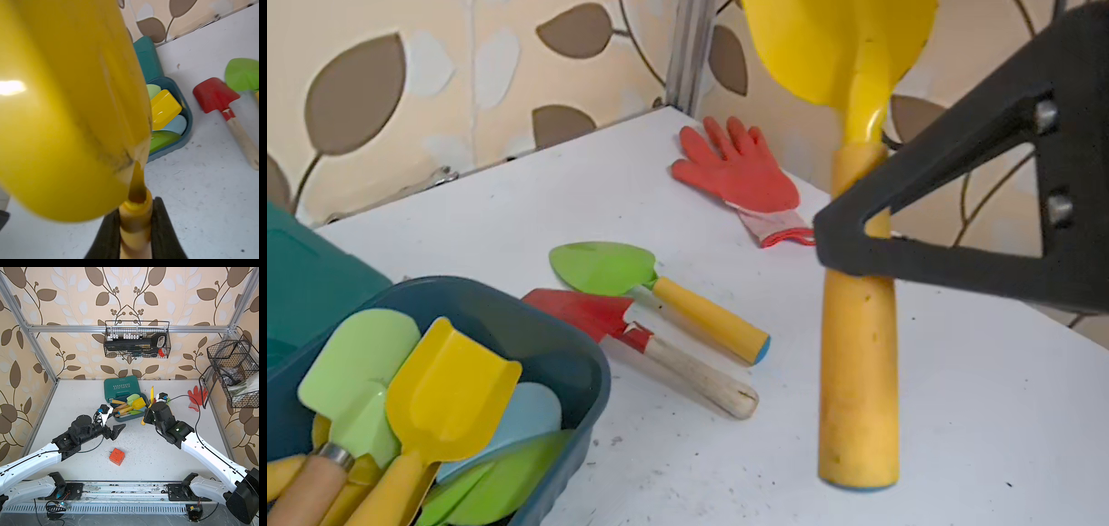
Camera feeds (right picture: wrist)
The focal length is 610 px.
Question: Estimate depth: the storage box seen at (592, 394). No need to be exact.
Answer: Roughly 15 inches from the viewpoint.

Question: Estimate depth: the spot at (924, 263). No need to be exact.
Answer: Roughly 7 inches from the viewpoint.

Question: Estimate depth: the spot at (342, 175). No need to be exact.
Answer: Roughly 22 inches from the viewpoint.

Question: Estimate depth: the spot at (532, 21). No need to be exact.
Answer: Roughly 26 inches from the viewpoint.

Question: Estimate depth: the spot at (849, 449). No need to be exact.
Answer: Roughly 7 inches from the viewpoint.

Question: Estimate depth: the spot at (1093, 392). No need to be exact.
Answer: Roughly 21 inches from the viewpoint.

